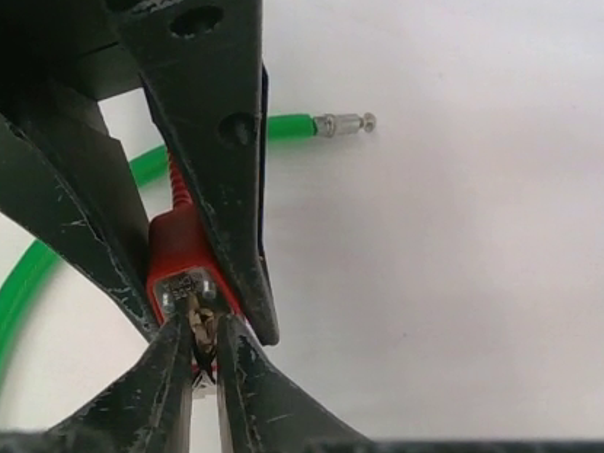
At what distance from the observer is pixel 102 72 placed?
14.1 centimetres

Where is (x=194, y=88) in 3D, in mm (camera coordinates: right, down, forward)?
(-18, -23, 104)

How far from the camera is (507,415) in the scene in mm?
285

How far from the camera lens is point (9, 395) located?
21.6 cm

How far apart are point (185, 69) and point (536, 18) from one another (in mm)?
367

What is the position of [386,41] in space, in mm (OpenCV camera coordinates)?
(45, -102, 362)

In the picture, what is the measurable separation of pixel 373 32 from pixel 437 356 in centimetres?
18.3

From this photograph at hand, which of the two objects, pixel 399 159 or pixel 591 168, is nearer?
pixel 399 159

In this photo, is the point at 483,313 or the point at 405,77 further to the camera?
the point at 405,77

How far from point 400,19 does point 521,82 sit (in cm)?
7.8

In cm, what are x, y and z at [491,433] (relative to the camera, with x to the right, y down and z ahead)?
(7.9, 8.8, 27.8)

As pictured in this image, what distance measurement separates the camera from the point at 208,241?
149mm

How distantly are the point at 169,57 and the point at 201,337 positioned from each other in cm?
7.6

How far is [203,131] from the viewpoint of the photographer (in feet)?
0.38

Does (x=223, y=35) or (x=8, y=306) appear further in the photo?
(x=8, y=306)

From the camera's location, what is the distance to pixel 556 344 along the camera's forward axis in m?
0.31

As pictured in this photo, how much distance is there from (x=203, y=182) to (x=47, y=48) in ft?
0.13

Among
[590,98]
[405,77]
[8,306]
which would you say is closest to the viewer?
[8,306]

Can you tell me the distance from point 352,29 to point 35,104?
10.70 inches

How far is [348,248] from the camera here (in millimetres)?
295

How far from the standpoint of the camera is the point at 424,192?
0.32 m

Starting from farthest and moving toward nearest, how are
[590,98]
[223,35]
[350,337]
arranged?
[590,98] → [350,337] → [223,35]

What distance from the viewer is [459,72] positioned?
1.213 feet
